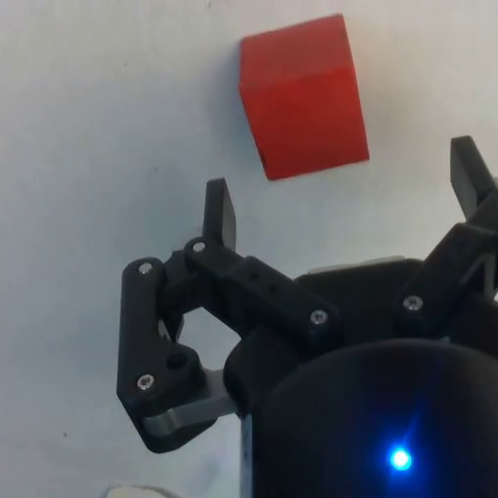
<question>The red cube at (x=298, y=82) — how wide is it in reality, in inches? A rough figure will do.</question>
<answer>2 inches.</answer>
